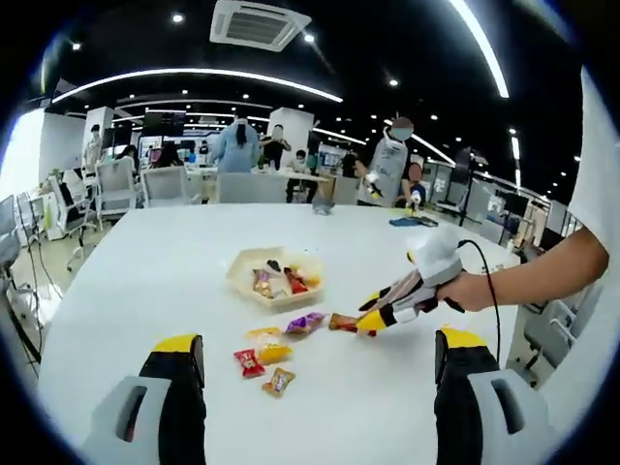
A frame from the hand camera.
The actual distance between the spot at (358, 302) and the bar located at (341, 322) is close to 8.8 cm.
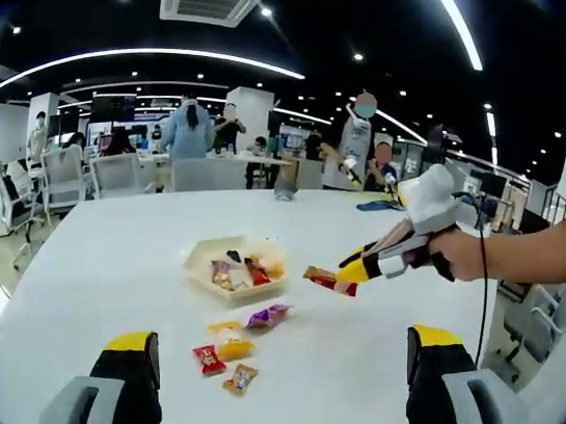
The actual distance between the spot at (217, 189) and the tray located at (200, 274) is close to 87.1 cm.
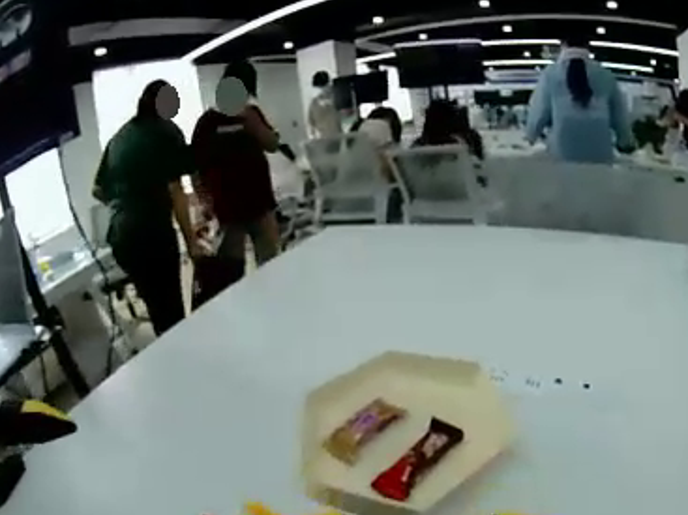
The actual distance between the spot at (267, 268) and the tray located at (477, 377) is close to 64.5 cm.
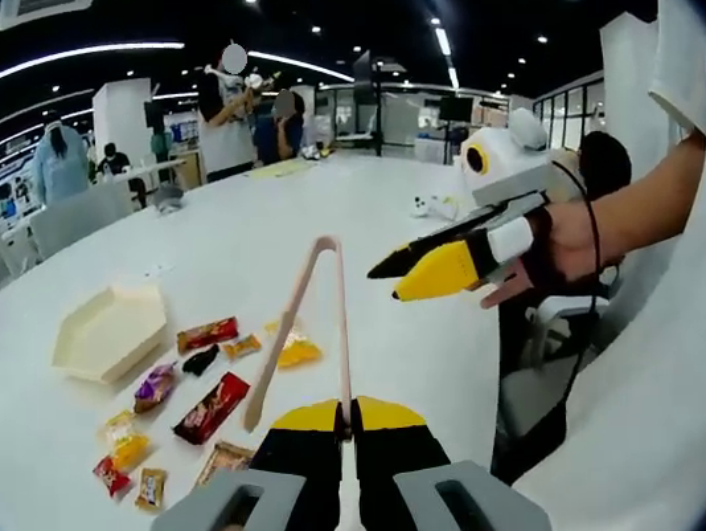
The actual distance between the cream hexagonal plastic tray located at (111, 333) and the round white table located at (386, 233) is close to 56.5 cm.
